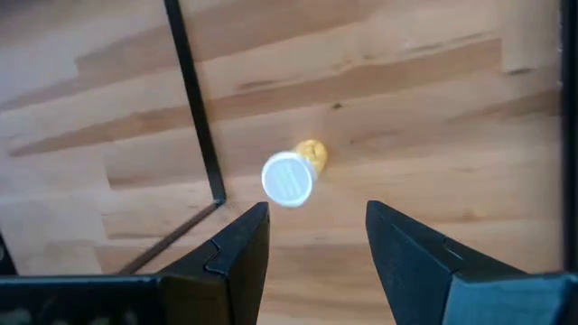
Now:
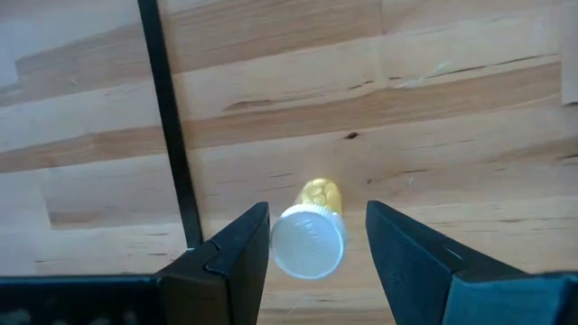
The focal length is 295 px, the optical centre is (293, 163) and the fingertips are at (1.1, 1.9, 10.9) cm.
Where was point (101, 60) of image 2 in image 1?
[141, 55]
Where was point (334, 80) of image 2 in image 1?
[321, 61]
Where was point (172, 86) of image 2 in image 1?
[196, 73]
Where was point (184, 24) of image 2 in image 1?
[202, 22]
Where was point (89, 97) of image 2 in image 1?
[133, 84]
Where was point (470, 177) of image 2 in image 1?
[433, 135]
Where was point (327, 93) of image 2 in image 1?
[316, 72]
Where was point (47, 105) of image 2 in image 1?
[101, 92]
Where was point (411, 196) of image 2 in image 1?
[386, 152]
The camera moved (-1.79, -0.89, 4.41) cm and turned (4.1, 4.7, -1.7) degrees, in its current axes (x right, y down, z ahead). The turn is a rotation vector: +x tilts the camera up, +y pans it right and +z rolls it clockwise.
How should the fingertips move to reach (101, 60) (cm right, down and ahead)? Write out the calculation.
Match in image 1: (141, 55)
Lens distortion: small
Without the rotation = (141, 55) rotated by (-4.1, -4.7, 1.7) degrees = (116, 69)
Disparity in x = 116 − 101 = 15 px
Pixels from centre = 116 − 293 = -177 px
Depth = (focal length × move right − pixels from centre × move ahead) ÷ disparity = (295 × (-1.79) − (-177) × 4.41) ÷ 15 = (-528.05 − (-780.57)) ÷ 15 = 252.52 ÷ 15 = 16.8 cm
Right of the camera ≈ -11.1 cm
Down from the camera ≈ -6.0 cm
Offset = (right, down, depth) − fingertips = (-11.1, -6.0, 16.8) − (1.1, 1.9, 10.9) = (-12.2, -7.9, 5.9) cm
Between the fingers? no
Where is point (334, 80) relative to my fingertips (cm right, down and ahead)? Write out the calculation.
Match in image 1: (321, 61)
Lens distortion: small
Without the rotation = (321, 61) rotated by (-4.1, -4.7, 1.7) degrees = (299, 85)
Disparity in x = 299 − 334 = -35 px
Pixels from centre = 299 − 293 = 6 px
Depth = (focal length × move right − pixels from centre × move ahead) ÷ disparity = (295 × (-1.79) − 6 × 4.41) ÷ (-35) = (-528.05 − 26.46) ÷ (-35) = -554.51 ÷ (-35) = 15.8 cm
Right of the camera = (x − centre x) × depth ÷ focal length = (334 − 293) × 15.8 ÷ 295 = 2.2 cm
Down from the camera = (y − centre y) × depth ÷ focal length = (80 − 163) × 15.8 ÷ 295 = -4.4 cm
Offset = (right, down, depth) − fingertips = (2.2, -4.4, 15.8) − (1.1, 1.9, 10.9) = (1.1, -6.3, 4.9) cm
Between the fingers? no
